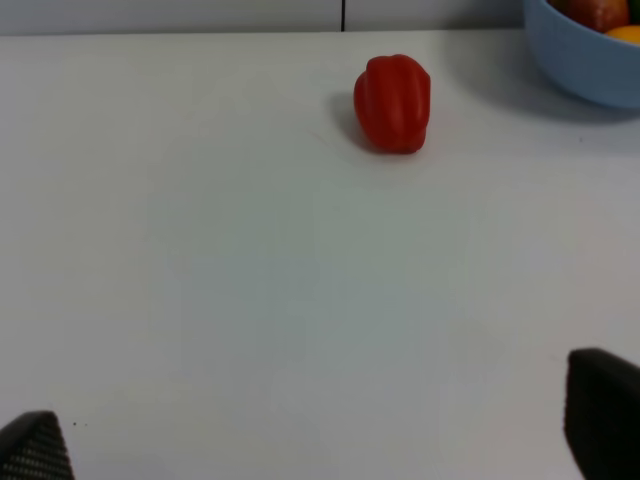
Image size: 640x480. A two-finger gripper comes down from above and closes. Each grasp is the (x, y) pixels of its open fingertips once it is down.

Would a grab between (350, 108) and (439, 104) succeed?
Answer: Yes

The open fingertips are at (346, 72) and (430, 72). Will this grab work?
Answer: No

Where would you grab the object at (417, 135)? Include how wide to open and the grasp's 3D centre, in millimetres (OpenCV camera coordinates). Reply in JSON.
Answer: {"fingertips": [[340, 102], [442, 103]], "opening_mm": 90, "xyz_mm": [64, -119, 542]}

